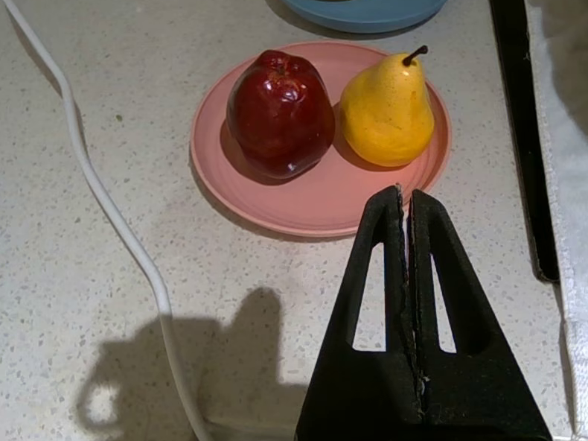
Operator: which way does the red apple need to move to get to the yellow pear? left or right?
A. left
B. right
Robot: B
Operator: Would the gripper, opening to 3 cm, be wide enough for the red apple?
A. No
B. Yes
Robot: A
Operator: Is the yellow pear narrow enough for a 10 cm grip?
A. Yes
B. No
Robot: A
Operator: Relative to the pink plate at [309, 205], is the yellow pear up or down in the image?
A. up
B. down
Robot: A
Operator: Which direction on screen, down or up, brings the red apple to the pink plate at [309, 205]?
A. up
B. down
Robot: B
